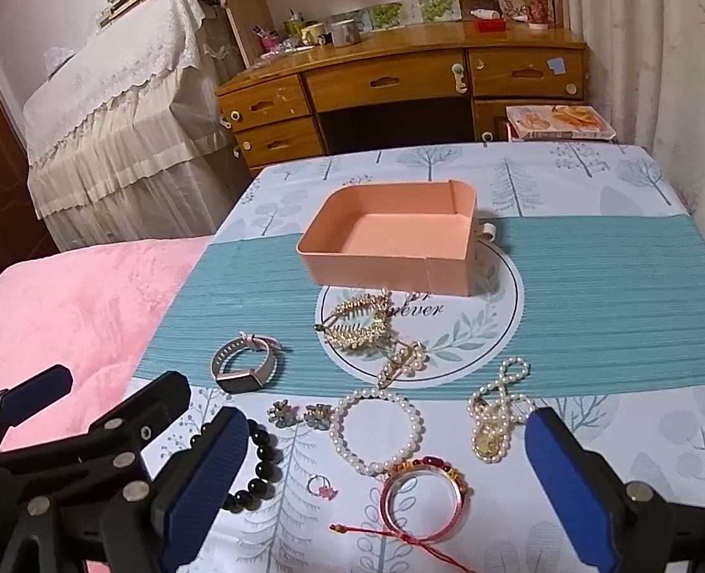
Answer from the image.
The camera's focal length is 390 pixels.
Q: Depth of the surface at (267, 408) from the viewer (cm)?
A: Around 33.0 cm.
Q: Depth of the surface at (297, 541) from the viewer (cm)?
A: Around 23.9 cm.
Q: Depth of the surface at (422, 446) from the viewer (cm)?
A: Around 26.9 cm.
